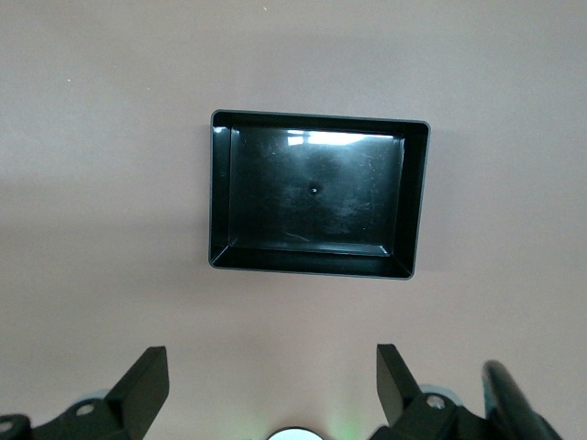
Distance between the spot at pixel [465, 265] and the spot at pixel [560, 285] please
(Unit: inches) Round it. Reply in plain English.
My estimate is 7 inches.
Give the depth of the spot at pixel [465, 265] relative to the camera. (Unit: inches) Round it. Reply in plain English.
Somewhere near 26 inches.
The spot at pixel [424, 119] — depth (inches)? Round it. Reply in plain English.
Roughly 24 inches.
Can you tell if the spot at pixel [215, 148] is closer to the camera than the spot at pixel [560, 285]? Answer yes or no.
Yes
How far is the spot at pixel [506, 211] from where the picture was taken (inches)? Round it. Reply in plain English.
Maybe 25 inches.
